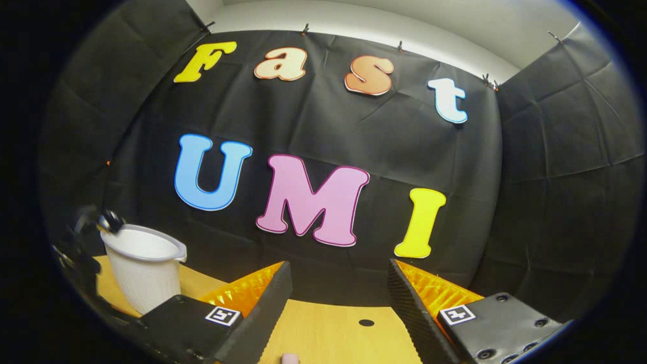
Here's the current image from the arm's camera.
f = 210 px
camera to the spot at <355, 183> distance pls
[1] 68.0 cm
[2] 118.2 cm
1

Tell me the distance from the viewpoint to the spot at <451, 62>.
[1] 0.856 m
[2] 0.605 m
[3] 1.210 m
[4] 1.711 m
1

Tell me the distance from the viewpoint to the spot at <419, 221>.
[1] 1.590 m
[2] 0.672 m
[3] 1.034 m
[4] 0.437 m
2

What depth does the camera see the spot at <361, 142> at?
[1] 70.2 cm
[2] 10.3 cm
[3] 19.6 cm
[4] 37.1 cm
1

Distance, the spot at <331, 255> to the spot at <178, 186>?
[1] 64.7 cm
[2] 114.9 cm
1

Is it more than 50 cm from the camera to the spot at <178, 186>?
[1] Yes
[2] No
1

